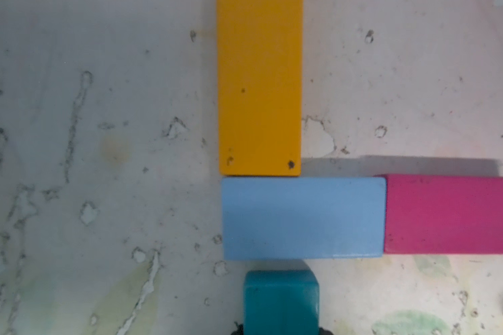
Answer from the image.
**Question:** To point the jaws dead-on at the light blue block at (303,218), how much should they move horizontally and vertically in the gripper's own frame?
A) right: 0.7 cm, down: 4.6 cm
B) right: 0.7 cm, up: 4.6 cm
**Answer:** B) right: 0.7 cm, up: 4.6 cm

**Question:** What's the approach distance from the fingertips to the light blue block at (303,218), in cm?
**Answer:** 0.6 cm

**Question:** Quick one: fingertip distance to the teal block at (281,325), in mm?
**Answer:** 16 mm

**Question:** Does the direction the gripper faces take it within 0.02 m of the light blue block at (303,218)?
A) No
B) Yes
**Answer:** A) No

